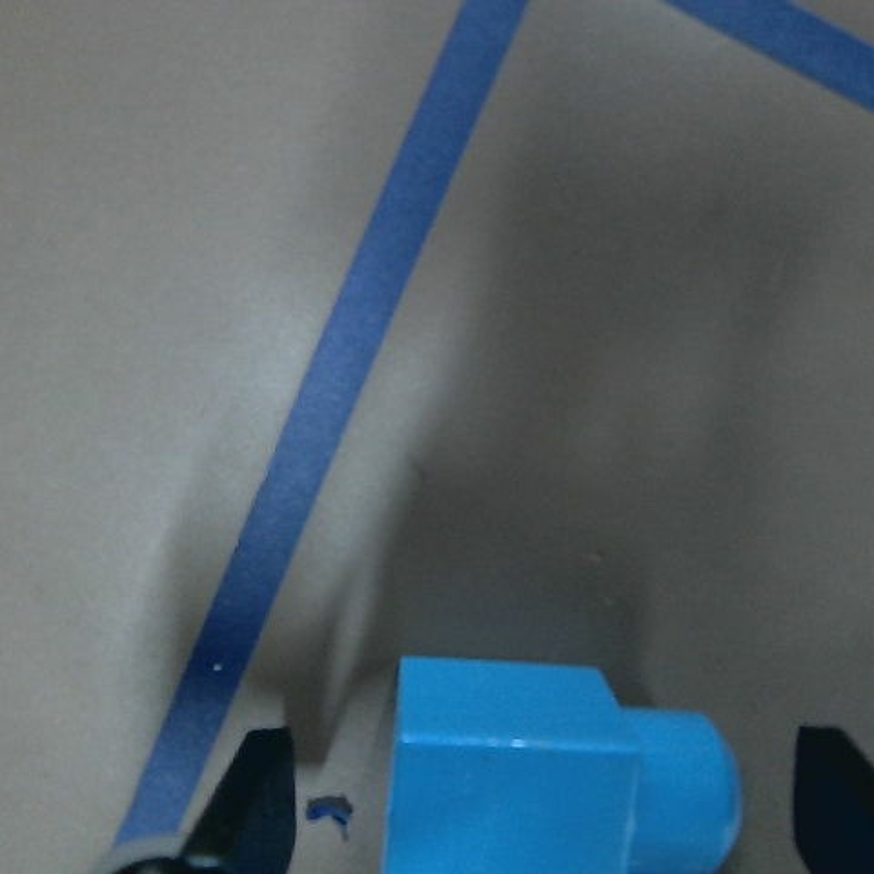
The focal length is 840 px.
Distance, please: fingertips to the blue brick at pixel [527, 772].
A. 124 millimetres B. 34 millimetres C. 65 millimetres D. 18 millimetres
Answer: B
